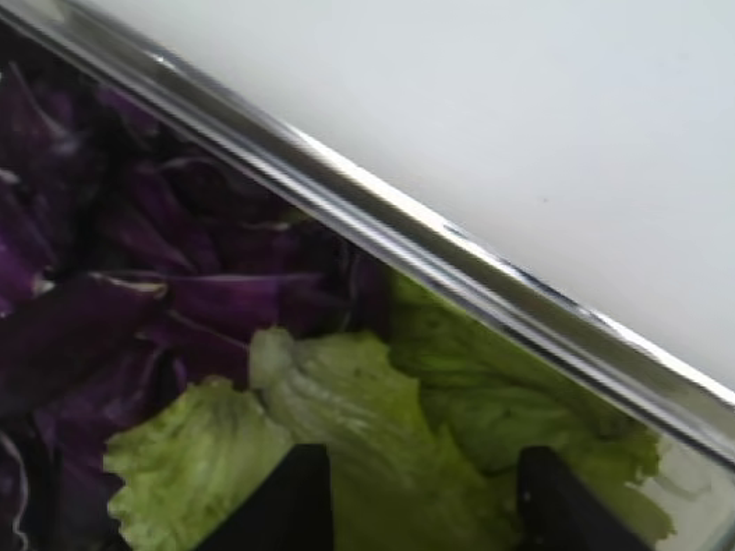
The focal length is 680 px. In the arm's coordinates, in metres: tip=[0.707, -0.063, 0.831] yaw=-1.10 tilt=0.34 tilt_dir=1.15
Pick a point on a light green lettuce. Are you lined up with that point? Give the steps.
Light green lettuce: pixel (395, 414)
Spot straight below the gripper: (426, 494)
Gap right in the image: about -0.006 m
Gap up in the image: about 0.013 m
Image right, in the arm's axes = (cos(yaw), sin(yaw)) = (cos(-1.10), sin(-1.10)) = (0.454, -0.891)
Image up, in the arm's axes = (-sin(yaw), cos(yaw)) = (0.891, 0.454)
Move = gap right * image right + gap up * image up = -0.006 * (0.454, -0.891) + 0.013 * (0.891, 0.454) = (0.009, 0.011) m
Goal = tip + move = (0.707, -0.063) + (0.009, 0.011) = (0.716, -0.052) m
Length of the move = sqrt(0.009^2 + 0.011^2) = 0.014 m
Lined up (within 0.02 m)? 0.014 < 0.02, so yes
